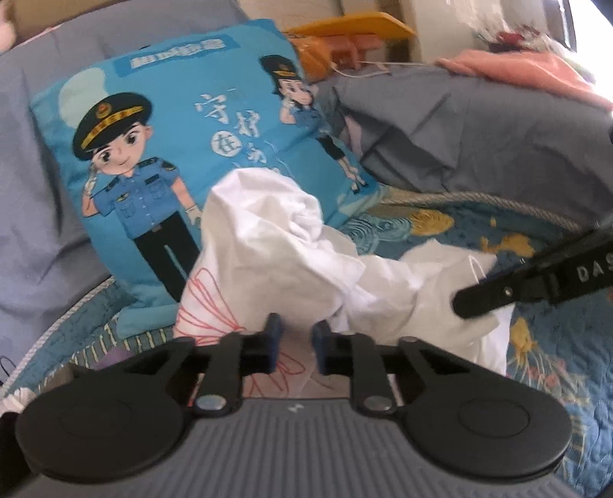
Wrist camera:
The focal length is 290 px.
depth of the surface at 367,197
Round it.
37 centimeters
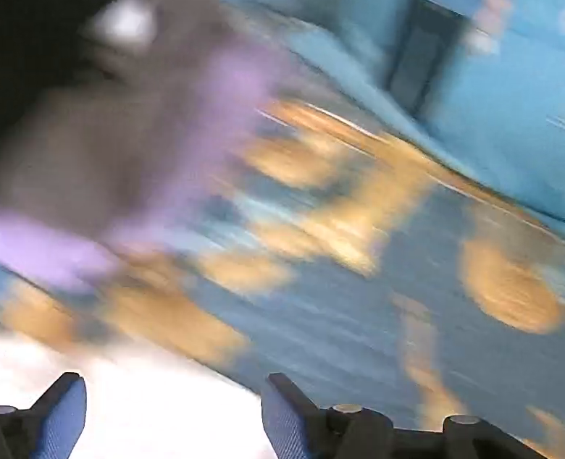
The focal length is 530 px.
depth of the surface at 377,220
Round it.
33 centimeters
